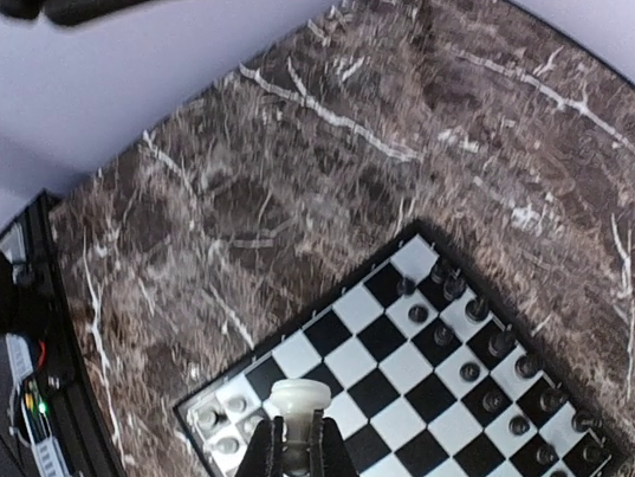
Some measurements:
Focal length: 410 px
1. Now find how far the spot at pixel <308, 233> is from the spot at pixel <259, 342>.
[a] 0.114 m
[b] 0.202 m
a
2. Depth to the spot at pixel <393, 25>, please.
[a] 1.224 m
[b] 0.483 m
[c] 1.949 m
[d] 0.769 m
b
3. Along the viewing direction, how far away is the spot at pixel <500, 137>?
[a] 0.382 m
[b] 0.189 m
a
